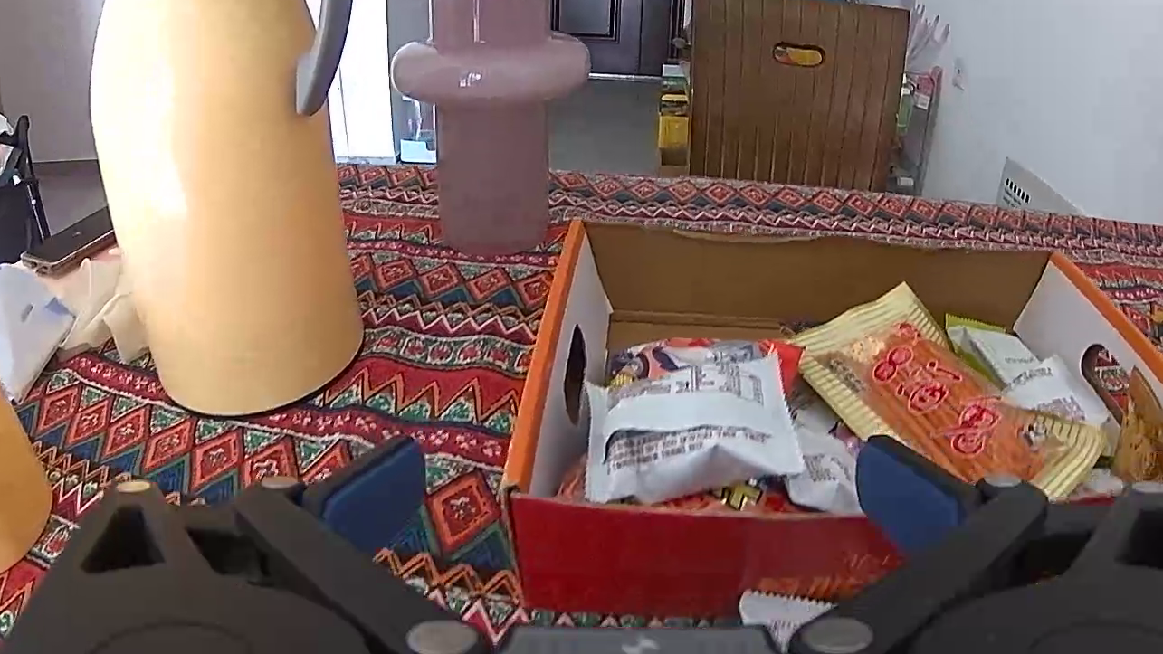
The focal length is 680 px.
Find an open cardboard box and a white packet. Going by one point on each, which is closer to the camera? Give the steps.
Open cardboard box: at (833, 260), depth ≈ 40.8 cm
White packet: at (688, 423), depth ≈ 22.9 cm
Comparison: 22.9 < 40.8
Closer: white packet
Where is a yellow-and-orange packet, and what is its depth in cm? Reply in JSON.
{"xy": [932, 387], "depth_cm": 31.1}
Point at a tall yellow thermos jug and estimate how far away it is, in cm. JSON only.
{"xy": [217, 152], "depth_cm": 26.5}
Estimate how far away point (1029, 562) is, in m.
0.079
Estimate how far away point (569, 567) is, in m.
0.220
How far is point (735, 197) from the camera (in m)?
0.641
